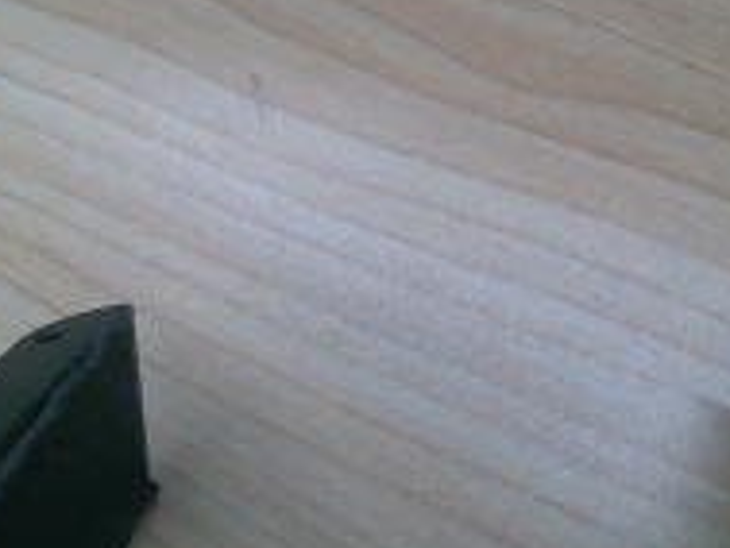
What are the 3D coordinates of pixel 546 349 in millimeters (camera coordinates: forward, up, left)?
(111, -10, -24)

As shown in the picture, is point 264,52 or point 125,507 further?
point 264,52

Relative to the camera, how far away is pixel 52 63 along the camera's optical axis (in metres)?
0.14

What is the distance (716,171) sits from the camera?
125 millimetres

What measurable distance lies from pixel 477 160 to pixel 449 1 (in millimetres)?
34

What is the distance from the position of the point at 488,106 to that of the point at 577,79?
0.02 metres

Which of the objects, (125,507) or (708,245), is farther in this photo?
(708,245)

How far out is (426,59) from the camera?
0.14 metres

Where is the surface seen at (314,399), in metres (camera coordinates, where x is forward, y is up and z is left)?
(0.108, -0.016, 0.006)

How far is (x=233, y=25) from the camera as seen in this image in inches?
5.59

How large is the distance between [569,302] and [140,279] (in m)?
0.06

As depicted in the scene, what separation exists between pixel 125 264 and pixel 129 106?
29 mm

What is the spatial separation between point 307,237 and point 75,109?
0.04 metres

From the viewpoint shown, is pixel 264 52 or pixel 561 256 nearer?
pixel 561 256

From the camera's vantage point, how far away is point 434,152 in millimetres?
128

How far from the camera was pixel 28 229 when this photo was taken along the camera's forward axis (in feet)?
0.40

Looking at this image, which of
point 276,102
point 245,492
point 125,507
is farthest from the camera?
point 276,102

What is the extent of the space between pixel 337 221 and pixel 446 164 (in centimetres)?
1.9

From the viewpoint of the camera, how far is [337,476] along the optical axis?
0.338ft

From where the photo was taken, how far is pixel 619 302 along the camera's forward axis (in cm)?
11.4

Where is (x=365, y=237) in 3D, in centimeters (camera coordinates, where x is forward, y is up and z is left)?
(12.0, 0.5, 0.0)

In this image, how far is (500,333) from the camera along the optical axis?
0.11 metres

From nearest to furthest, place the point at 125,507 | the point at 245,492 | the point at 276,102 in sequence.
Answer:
the point at 125,507 < the point at 245,492 < the point at 276,102
